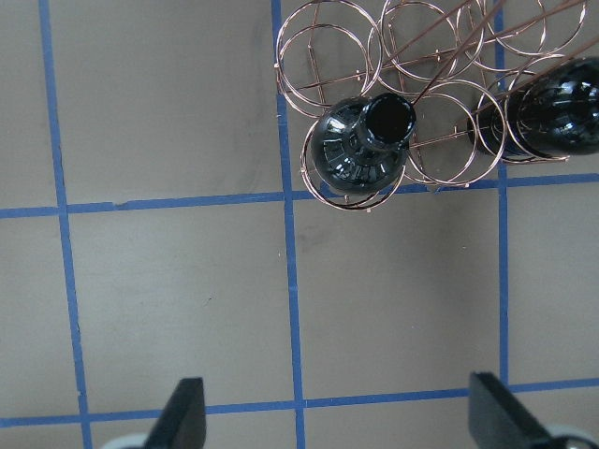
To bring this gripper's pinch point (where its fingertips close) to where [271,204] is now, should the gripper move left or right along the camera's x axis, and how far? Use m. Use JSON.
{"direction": "left", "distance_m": 0.047}

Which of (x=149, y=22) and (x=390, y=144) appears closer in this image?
(x=390, y=144)

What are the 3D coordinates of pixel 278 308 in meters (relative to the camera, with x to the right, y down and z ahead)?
(-0.030, 0.097, 0.484)

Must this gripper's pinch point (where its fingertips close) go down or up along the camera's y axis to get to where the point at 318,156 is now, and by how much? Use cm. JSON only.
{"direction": "up", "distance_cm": 10.7}

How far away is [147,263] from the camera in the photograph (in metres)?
0.476

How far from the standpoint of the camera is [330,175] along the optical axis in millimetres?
312

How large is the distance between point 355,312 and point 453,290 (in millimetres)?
113

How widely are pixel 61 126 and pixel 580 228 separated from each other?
22.78 inches

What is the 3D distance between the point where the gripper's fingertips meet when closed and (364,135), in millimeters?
123

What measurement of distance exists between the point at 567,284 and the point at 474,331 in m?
0.118

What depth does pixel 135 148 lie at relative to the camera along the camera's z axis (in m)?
0.463

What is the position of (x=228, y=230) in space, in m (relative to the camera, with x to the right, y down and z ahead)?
(-0.084, 0.010, 0.475)

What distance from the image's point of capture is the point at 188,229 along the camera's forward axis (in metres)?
0.473

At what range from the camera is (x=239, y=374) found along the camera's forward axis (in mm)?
491

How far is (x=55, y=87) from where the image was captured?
45.5cm

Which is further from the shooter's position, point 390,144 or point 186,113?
point 186,113

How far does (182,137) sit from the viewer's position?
1.522 feet

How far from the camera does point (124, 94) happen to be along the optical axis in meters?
0.458

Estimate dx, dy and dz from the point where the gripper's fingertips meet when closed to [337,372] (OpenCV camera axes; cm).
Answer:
(2.6, 11.2, 33.3)

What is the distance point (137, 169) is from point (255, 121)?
0.137 m

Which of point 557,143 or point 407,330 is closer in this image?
point 557,143

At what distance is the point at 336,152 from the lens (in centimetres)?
30.1

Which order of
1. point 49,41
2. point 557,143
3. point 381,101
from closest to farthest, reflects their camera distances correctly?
point 381,101
point 557,143
point 49,41

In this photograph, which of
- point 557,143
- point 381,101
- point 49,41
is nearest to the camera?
point 381,101

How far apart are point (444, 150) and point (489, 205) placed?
80 mm

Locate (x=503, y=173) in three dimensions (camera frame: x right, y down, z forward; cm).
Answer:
(21.7, -5.3, 47.4)

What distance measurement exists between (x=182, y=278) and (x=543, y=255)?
0.404m
